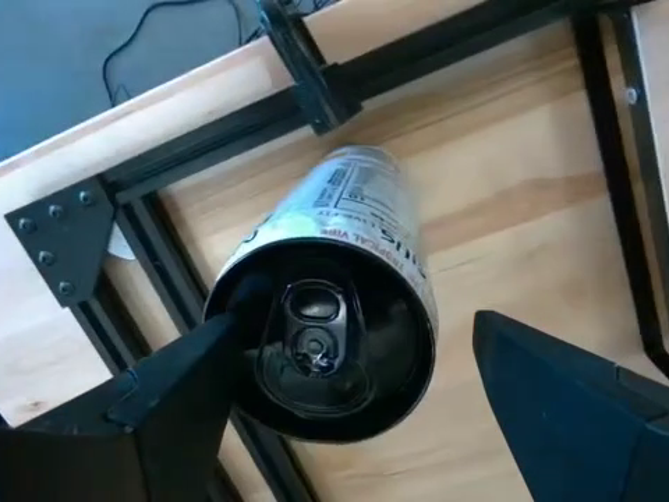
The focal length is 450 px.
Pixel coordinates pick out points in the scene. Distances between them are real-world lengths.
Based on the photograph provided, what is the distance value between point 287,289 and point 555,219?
199 millimetres

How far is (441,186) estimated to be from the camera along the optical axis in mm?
243

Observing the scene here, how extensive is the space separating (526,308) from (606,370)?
0.205 meters

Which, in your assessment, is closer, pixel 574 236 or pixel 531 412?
pixel 531 412

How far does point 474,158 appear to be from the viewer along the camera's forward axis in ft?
0.780

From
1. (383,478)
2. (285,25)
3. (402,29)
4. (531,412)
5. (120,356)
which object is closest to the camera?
(531,412)

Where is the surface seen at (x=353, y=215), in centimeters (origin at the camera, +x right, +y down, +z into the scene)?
(0.4, -0.8, 10.6)

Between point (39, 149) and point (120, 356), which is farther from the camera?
point (120, 356)

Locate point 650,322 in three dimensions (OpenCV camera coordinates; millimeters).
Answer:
(184, 42, 267)

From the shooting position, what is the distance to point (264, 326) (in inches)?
4.00

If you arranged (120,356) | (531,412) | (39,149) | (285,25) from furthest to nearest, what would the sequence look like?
(120,356), (39,149), (285,25), (531,412)

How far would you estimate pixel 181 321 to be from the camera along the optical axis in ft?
0.820

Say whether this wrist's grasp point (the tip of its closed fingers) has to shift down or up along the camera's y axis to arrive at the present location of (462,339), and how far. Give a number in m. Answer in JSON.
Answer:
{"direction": "down", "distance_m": 0.033}

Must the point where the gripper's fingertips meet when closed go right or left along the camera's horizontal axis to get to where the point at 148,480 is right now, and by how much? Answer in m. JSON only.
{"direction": "left", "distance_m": 0.032}

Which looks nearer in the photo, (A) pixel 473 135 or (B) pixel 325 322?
(B) pixel 325 322

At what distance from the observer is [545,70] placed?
0.223 m

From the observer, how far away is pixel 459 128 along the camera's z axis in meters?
0.233

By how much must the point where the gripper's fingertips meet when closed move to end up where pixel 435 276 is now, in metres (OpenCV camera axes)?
(0.051, -0.005, 0.152)

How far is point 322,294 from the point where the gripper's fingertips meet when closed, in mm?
17

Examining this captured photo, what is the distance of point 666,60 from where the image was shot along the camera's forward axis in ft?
0.586

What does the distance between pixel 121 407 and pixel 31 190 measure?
0.233 meters

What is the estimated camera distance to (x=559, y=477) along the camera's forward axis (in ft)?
0.251

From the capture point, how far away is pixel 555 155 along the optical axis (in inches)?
9.33

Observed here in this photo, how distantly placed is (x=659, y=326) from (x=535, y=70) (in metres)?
0.151

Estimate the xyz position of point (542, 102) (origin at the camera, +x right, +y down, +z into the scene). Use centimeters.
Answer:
(10.4, -7.4, 22.8)

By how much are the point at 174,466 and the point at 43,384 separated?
0.897 ft

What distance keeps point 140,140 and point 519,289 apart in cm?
22.4
